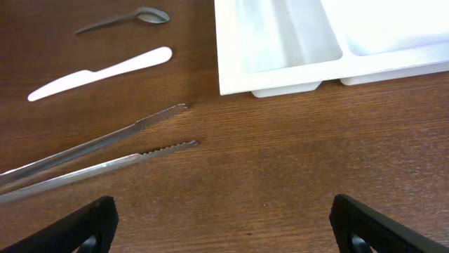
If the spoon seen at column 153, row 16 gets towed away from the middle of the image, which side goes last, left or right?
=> Right.
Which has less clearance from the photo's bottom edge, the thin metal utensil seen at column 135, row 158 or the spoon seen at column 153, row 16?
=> The thin metal utensil.
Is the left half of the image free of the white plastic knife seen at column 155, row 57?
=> No.
